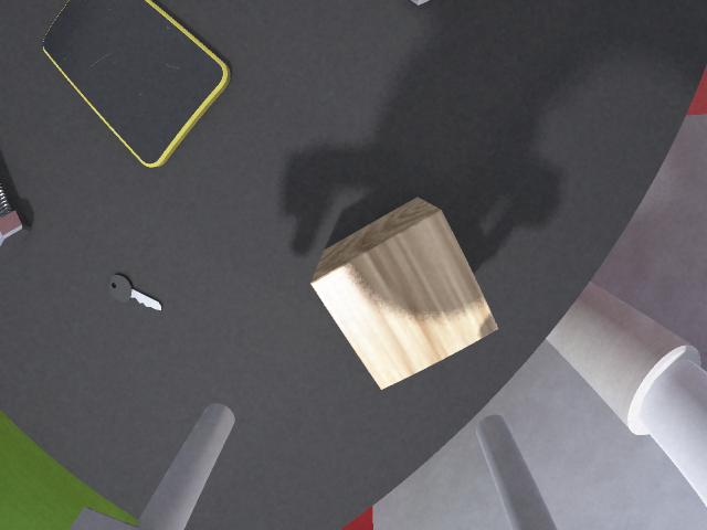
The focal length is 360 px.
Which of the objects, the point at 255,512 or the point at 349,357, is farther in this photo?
the point at 255,512

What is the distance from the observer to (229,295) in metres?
0.211

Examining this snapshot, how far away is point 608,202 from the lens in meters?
0.191

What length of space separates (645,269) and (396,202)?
1.193 ft

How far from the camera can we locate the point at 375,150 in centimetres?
18.8

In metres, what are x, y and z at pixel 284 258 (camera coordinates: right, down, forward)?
(-0.039, -0.003, 0.205)

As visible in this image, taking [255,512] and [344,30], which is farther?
[255,512]

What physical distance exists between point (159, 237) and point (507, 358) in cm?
23.5

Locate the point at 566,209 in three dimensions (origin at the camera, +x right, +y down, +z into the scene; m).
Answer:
(0.129, -0.034, 0.193)

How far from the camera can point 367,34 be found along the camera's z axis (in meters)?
0.170

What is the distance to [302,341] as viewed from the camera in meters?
0.218

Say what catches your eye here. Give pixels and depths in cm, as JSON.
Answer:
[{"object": "phone", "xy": [136, 71], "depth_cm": 16.7}, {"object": "cube", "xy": [403, 293], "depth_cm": 14.6}, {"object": "key", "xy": [128, 292], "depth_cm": 20.9}]

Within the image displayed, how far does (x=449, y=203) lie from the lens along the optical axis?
7.66 inches

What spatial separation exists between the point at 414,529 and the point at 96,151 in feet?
1.868

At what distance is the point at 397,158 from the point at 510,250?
8.5 centimetres

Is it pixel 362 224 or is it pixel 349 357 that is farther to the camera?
pixel 349 357

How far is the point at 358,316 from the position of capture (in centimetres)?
14.9

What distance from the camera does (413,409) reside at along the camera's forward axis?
0.758 feet
